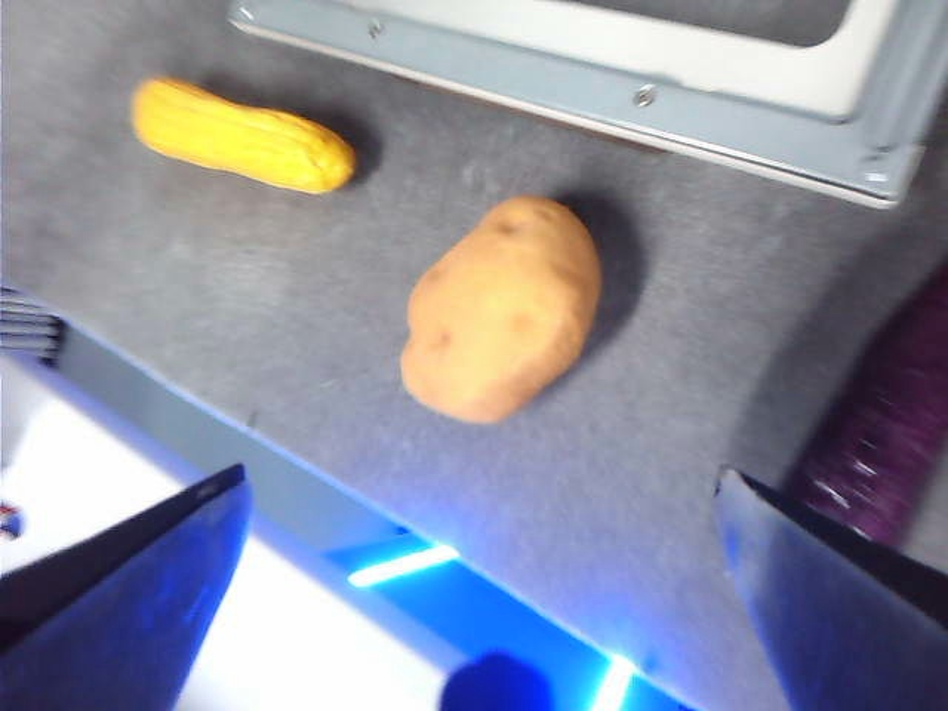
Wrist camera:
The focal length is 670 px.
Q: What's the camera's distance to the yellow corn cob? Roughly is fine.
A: 32 centimeters
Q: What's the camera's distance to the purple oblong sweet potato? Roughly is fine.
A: 20 centimeters
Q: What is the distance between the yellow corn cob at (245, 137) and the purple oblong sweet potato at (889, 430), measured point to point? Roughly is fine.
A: 29 centimeters
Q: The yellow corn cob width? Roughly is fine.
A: 3 centimeters
